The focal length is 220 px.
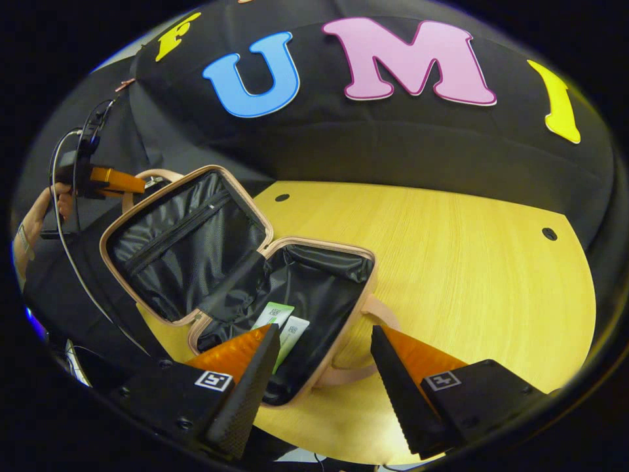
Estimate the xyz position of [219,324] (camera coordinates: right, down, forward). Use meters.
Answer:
(-0.159, 0.163, 0.291)

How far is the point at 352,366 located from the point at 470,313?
0.217 meters

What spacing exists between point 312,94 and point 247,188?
49.8 centimetres

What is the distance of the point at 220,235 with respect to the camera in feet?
1.200

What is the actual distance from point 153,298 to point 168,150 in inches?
28.07

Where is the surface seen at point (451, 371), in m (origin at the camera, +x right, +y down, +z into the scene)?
(0.062, 0.069, 0.060)

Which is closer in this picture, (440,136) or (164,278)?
(164,278)

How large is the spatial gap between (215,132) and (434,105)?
707 mm

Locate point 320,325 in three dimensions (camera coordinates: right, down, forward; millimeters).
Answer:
(8, 153, 290)

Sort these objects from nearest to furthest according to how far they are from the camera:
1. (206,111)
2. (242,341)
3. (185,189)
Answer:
1. (242,341)
2. (185,189)
3. (206,111)

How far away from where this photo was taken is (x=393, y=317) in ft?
0.872

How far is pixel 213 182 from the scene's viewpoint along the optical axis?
1.211 feet

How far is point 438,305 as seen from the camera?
0.289 metres

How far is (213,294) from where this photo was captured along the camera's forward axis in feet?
1.008

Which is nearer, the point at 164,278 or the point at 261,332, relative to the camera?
the point at 261,332

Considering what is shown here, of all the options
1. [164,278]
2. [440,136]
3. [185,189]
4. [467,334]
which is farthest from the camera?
[440,136]

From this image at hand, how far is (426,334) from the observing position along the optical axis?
0.838 feet

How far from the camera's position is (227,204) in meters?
0.385

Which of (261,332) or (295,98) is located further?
(295,98)

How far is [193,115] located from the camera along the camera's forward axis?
1.799 feet

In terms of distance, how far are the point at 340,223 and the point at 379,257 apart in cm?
16.1

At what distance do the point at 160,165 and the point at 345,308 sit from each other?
880mm

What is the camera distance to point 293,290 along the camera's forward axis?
0.362m
